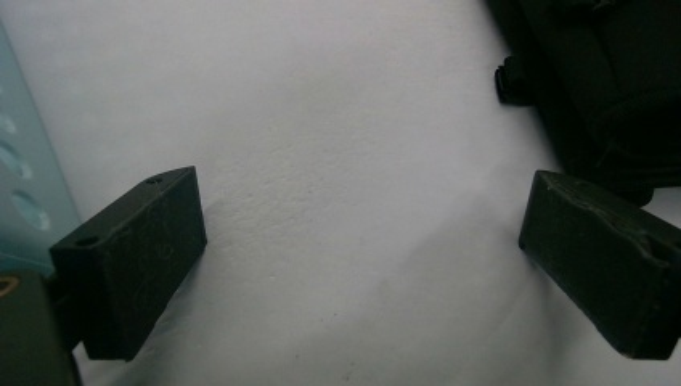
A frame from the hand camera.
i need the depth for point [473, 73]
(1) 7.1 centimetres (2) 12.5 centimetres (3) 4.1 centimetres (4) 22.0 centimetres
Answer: 2
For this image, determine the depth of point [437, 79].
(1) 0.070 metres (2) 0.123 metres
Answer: 2
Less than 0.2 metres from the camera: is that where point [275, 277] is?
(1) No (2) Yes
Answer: 2
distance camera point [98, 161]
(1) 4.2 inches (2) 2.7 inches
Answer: 1
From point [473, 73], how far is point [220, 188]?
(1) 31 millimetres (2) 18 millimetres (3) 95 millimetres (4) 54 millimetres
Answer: 3
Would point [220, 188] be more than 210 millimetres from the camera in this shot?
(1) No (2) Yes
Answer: 1
